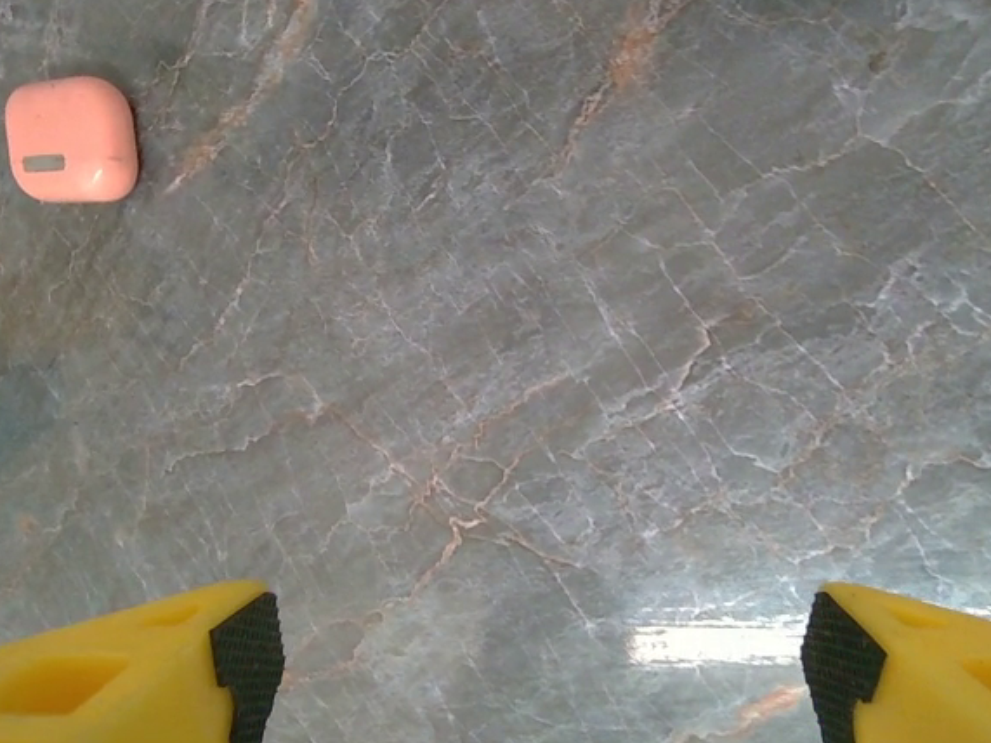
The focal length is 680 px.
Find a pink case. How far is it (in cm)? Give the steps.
Position in the image: (72, 139)
Edges: (64, 79), (80, 203)
Size in the image = √((80 − 64)² + (203 − 79)²) = 125 px
Actual size ≈ 4.4 cm
Distance from the camera = focal length × actual size ÷ size in the image = 680 × 4.4 ÷ 125 = 23.9 cm
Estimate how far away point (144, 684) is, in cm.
6.4
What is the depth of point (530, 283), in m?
0.196
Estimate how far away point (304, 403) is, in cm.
24.5
